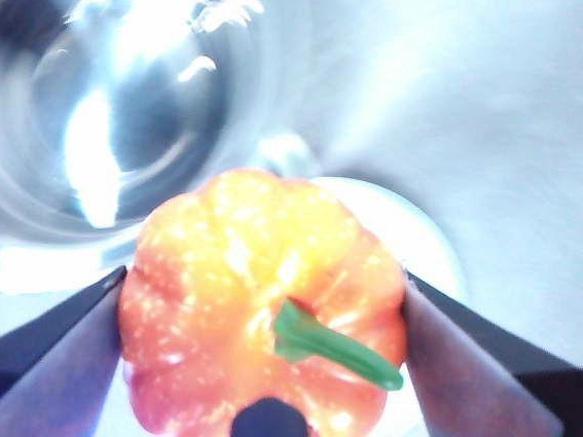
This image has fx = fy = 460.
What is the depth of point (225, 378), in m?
0.11
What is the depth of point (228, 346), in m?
0.11
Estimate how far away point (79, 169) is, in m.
0.34
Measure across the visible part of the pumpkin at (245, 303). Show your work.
Real size ≈ 7.2 cm
Edge pixels: (120, 303), (399, 303)
Size in the image = 399 − 120 = 279 px
